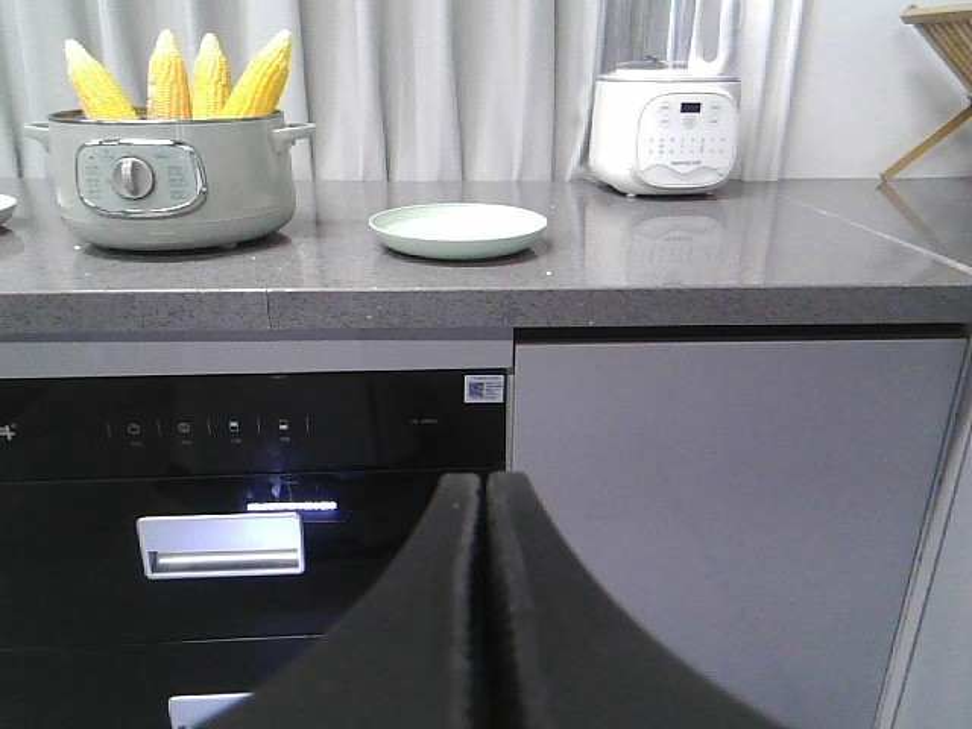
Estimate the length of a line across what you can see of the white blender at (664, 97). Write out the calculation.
Actual size ≈ 20.6 cm
Opposite edges: (594, 97), (738, 97)
Size in the image = 738 − 594 = 144 px
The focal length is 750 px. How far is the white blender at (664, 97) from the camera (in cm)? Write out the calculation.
Depth = focal length × actual size ÷ size in the image = 750 × 20.6 ÷ 144 = 107.3 cm
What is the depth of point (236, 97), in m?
0.824
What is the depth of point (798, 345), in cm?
74.9
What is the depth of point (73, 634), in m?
0.820
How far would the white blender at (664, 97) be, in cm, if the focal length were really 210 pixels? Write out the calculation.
Depth = focal length × actual size ÷ size in the image = 210 × 20.6 ÷ 144 = 30.0 cm
